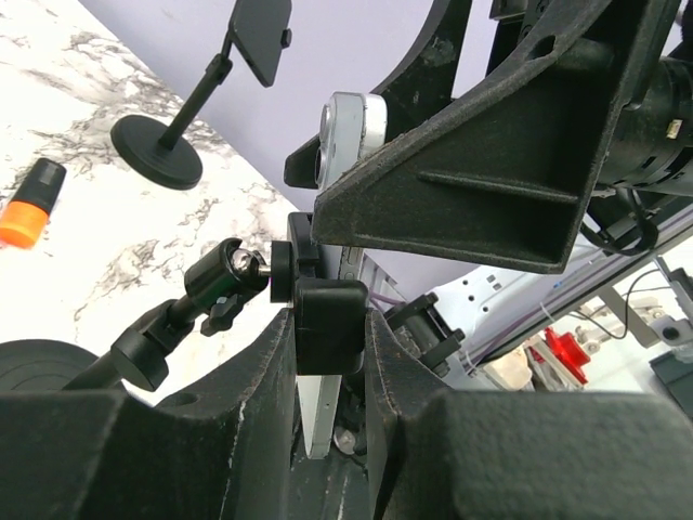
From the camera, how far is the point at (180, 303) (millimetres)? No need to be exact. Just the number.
183
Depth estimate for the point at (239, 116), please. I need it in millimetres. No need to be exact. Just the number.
695
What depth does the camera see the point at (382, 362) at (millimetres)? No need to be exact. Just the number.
95
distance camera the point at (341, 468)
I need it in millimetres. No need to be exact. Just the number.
425
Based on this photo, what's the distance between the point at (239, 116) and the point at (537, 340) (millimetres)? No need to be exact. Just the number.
1136
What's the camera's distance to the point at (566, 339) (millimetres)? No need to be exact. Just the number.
1351
